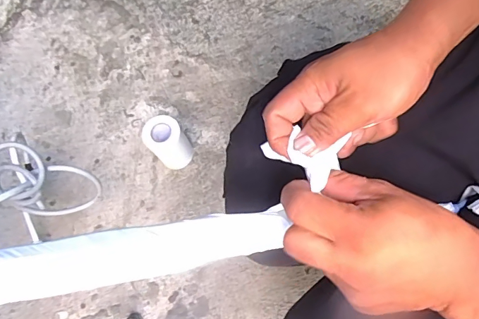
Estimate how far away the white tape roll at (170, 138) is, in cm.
71.5
